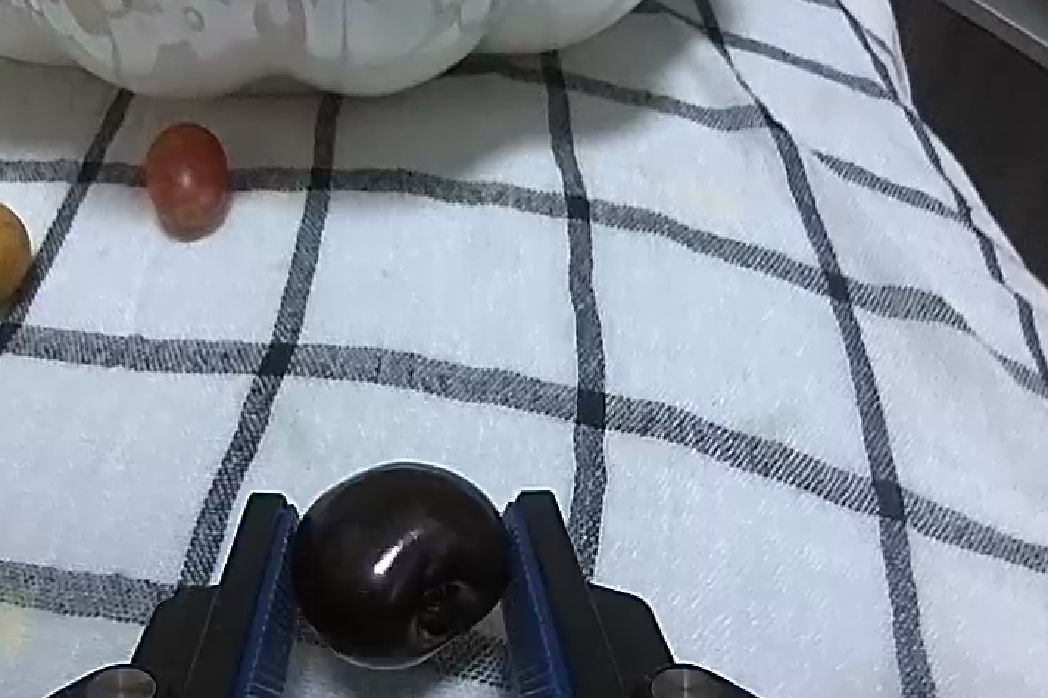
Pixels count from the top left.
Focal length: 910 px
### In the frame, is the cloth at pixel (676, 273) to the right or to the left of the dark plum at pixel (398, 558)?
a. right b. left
a.

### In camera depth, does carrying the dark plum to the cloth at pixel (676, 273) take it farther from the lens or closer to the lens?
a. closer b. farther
b.

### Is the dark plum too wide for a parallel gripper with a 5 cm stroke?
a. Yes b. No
b.

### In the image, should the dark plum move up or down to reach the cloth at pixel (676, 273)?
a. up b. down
a.

